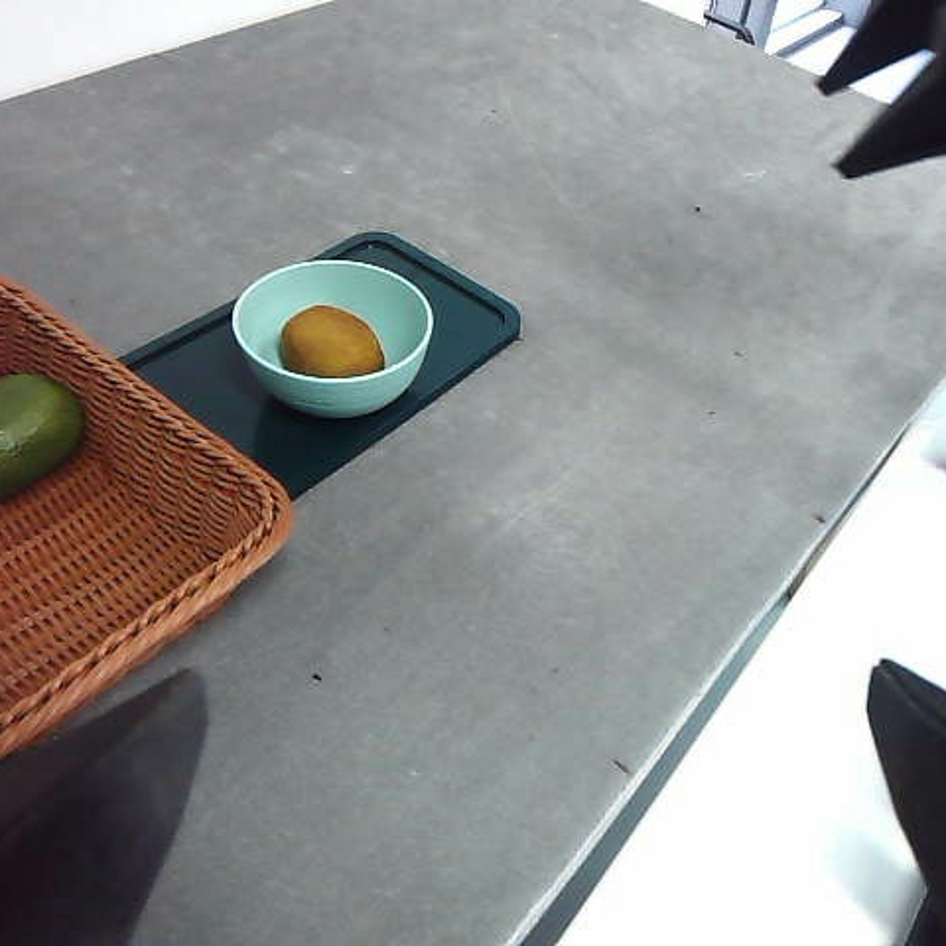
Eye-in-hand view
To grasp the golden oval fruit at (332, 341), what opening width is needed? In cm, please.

6.1 centimetres.

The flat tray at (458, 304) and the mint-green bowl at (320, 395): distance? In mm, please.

169 millimetres.

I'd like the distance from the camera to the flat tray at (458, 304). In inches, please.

26.3 inches.

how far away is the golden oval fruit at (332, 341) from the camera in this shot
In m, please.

0.554 metres.

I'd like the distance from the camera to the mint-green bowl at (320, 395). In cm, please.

53.7 centimetres.

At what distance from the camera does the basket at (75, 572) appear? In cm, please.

46.7 centimetres.

